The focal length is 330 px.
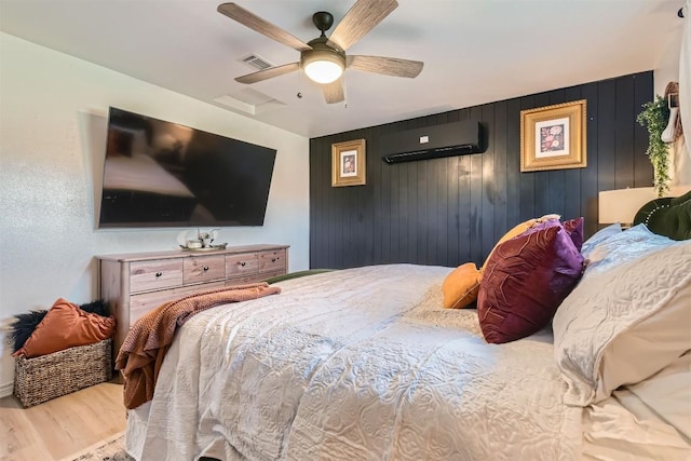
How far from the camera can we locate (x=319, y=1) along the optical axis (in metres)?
1.92

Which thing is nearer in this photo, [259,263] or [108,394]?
[108,394]

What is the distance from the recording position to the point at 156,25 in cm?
215

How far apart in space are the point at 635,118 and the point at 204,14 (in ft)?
11.5

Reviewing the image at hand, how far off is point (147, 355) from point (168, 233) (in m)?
2.19

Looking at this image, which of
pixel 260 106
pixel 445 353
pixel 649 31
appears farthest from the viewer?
pixel 260 106

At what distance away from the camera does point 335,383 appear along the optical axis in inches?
35.4

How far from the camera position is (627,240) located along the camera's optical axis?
3.91 ft

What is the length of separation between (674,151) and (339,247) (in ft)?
11.4

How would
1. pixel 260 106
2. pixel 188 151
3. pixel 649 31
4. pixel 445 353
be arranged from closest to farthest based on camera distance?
pixel 445 353
pixel 649 31
pixel 188 151
pixel 260 106

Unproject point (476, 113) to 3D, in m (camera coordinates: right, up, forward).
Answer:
(1.43, 1.27, 3.57)

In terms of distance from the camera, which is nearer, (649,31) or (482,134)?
(649,31)

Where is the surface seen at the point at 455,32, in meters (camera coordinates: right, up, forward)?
(0.75, 1.35, 2.23)

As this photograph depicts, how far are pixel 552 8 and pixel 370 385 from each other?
2.39m

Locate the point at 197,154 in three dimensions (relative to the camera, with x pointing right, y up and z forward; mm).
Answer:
(-1434, 730, 3158)

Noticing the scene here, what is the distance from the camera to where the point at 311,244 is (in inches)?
193

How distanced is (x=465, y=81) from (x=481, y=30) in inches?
31.2

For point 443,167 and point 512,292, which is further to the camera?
point 443,167

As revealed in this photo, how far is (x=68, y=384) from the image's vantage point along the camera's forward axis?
2291 millimetres

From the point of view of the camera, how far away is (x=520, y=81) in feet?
9.80

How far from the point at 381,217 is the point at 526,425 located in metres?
3.64

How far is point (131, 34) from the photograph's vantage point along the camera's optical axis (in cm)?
225

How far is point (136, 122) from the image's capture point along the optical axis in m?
2.66
